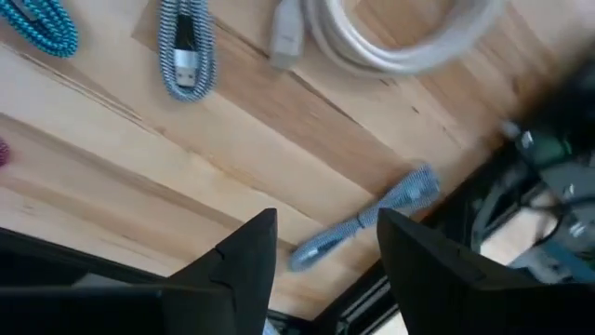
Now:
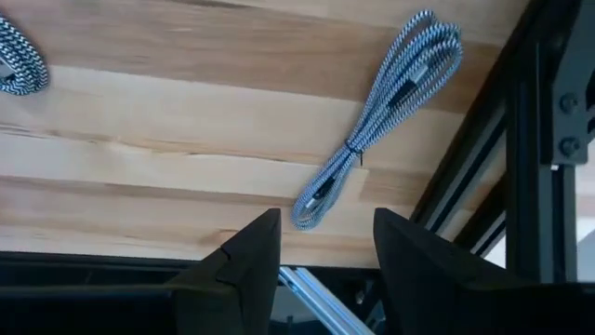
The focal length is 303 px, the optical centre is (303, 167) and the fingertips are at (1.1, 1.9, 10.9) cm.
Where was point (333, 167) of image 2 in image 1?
[342, 231]
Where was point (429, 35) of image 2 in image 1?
[426, 177]
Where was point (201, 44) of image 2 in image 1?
[317, 126]
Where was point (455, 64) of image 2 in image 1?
[434, 198]
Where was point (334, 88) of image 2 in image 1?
[364, 182]
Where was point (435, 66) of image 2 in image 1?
[424, 194]
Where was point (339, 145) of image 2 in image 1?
[349, 218]
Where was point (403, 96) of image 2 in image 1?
[403, 203]
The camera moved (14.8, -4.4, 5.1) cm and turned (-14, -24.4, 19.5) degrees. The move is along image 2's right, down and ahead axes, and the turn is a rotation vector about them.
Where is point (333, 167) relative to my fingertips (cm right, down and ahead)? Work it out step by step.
Same point in image 1: (342, 231)
Lens distortion: small
Without the rotation = (342, 231) rotated by (14, 24.4, -19.5) degrees = (496, 117)
Shift in x = 496 − 333 = 163 px
Pixels from centre = 496 − 303 = 193 px
Depth = (focal length × move right − pixels from centre × move ahead) / shift = (303 × 14.8 − 193 × 5.1) / 163 = (4484.4 − 984.3) / 163 = 3500.1 / 163 = 21.5 cm
Right of the camera = (x − centre x) × depth / focal length = (333 − 303) × 21.5 / 303 = 2.1 cm
Down from the camera = (y − centre y) × depth / focal length = (167 − 167) × 21.5 / 303 = 0.0 cm
From the fingertips = (right, down, depth) − fingertips = (2.1, 0.0, 21.5) − (1.1, 1.9, 10.9) = (1.0, -1.9, 10.6) cm
Between the fingers? no
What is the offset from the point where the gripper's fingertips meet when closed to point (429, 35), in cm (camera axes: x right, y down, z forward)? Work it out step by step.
Same point in image 1: (426, 177)
Lens distortion: small
Without the rotation = (426, 177) rotated by (14, 24.4, -19.5) degrees = (611, 5)
Shift in x = 611 − 429 = 182 px
Pixels from centre = 611 − 303 = 308 px
Depth = (focal length × move right − pixels from centre × move ahead) / shift = (303 × 14.8 − 308 × 5.1) / 182 = (4484.4 − 1570.8) / 182 = 2913.6 / 182 = 16.0 cm
Right of the camera = (x − centre x) × depth / focal length = (429 − 303) × 16.0 / 303 = 6.7 cm
Down from the camera = (y − centre y) × depth / focal length = (35 − 167) × 16.0 / 303 = -7.0 cm
From the fingertips = (right, down, depth) − fingertips = (6.7, -7.0, 16.0) − (1.1, 1.9, 10.9) = (5.6, -8.9, 5.1) cm
Between the fingers? no
